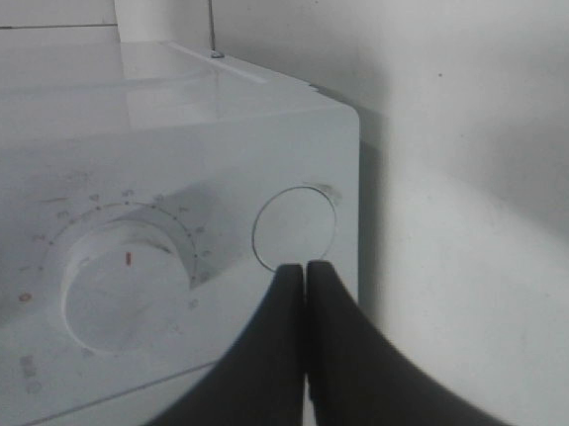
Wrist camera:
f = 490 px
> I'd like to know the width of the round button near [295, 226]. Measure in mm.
34 mm or so.
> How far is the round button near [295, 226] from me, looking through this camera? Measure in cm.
Somewhere near 18.9 cm.
